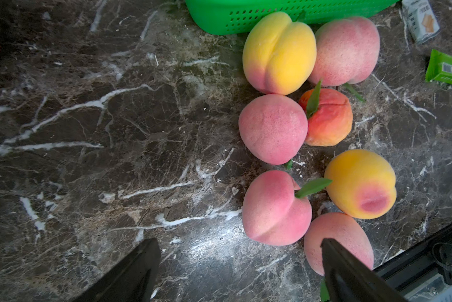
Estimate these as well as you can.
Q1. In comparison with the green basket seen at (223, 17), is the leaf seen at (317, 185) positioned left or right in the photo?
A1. Right

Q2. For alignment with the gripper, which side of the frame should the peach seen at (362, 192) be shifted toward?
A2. Left

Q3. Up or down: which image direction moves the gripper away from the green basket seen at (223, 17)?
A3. Down

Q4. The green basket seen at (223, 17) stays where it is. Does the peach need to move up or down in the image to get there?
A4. Up

